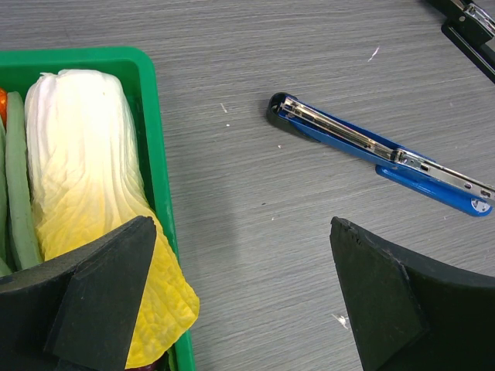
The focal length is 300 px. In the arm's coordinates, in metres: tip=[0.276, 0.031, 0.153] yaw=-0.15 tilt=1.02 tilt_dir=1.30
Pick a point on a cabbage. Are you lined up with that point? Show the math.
Cabbage: at (87, 181)
Going straight down, the gripper lands at: (214, 225)
Error right in the picture ≈ -0.090 m
Error up in the picture ≈ 0.027 m
Picture right, in the arm's axes = (cos(yaw), sin(yaw)) = (cos(-0.15), sin(-0.15)) = (0.989, -0.149)
Picture up, in the arm's axes = (-sin(yaw), cos(yaw)) = (0.149, 0.989)
Move = error right · picture right + error up · picture up = -0.090 · (0.989, -0.149) + 0.027 · (0.149, 0.989) = (-0.085, 0.040) m
New position = tip + move = (0.276, 0.031) + (-0.085, 0.040) = (0.191, 0.071) m
Distance to move = √((-0.085)² + 0.040²) = 0.094 m
Lined up (within 0.02 m)? 0.094 ≥ 0.02, so no
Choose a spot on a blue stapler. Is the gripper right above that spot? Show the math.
Blue stapler: at (399, 164)
Going straight down, the gripper lands at: (214, 225)
Error right in the picture ≈ 0.184 m
Error up in the picture ≈ 0.061 m
Picture right, in the arm's axes = (cos(yaw), sin(yaw)) = (cos(-0.15), sin(-0.15)) = (0.989, -0.149)
Picture up, in the arm's axes = (-sin(yaw), cos(yaw)) = (0.149, 0.989)
Move = error right · picture right + error up · picture up = 0.184 · (0.989, -0.149) + 0.061 · (0.149, 0.989) = (0.191, 0.033) m
New position = tip + move = (0.276, 0.031) + (0.191, 0.033) = (0.467, 0.064) m
Distance to move = √(0.191² + 0.033²) = 0.194 m
Lined up (within 0.02 m)? 0.194 ≥ 0.02, so no
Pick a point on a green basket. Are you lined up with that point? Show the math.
Green basket: at (21, 67)
Going straight down, the gripper lands at: (214, 225)
Error right in the picture ≈ -0.142 m
Error up in the picture ≈ 0.107 m
Picture right, in the arm's axes = (cos(yaw), sin(yaw)) = (cos(-0.15), sin(-0.15)) = (0.989, -0.149)
Picture up, in the arm's axes = (-sin(yaw), cos(yaw)) = (0.149, 0.989)
Move = error right · picture right + error up · picture up = -0.142 · (0.989, -0.149) + 0.107 · (0.149, 0.989) = (-0.124, 0.127) m
New position = tip + move = (0.276, 0.031) + (-0.124, 0.127) = (0.152, 0.158) m
Distance to move = √((-0.124)² + 0.127²) = 0.177 m
Lined up (within 0.02 m)? 0.177 ≥ 0.02, so no
